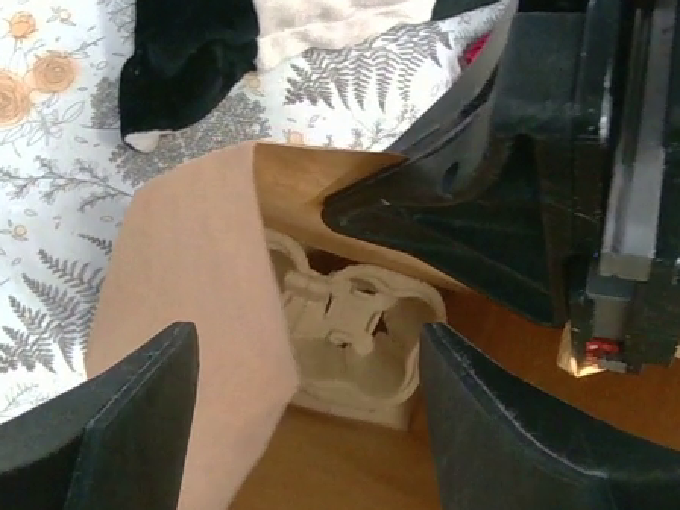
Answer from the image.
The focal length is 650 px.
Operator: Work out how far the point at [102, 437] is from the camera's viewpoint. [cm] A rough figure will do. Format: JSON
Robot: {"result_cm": 8}
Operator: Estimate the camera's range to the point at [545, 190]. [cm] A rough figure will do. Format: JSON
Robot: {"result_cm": 11}
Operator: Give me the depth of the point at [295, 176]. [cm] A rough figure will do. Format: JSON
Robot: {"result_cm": 19}
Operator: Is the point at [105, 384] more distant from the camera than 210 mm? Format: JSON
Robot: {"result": false}
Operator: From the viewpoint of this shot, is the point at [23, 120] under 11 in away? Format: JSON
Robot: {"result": false}
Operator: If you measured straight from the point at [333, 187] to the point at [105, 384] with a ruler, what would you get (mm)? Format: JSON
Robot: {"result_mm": 105}
